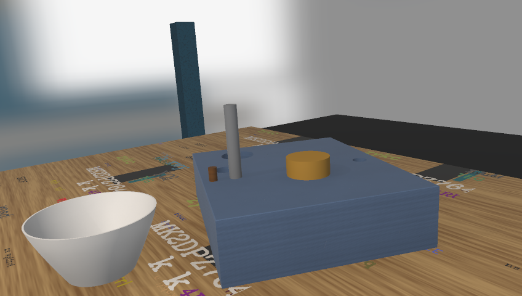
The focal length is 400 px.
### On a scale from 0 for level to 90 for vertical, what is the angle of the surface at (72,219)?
67 deg

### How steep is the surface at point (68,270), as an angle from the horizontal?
64 deg

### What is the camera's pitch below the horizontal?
13 deg

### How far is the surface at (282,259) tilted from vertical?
0 deg

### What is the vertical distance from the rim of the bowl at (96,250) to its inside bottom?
1.4 inches

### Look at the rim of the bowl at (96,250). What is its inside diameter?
3.1 inches

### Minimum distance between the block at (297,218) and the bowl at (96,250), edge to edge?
1.3 inches

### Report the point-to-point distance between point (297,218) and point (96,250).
4.6 inches

